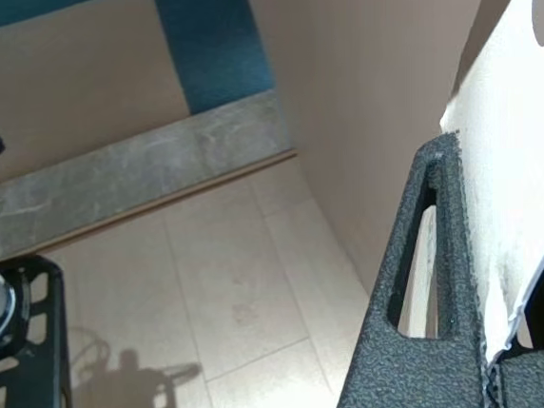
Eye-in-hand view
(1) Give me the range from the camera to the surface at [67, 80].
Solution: 1.83 m
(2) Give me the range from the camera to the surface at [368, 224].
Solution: 0.81 m
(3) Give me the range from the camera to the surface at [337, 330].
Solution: 1.13 m
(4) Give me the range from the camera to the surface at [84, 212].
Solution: 1.47 m
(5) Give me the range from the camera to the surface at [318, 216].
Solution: 1.30 m
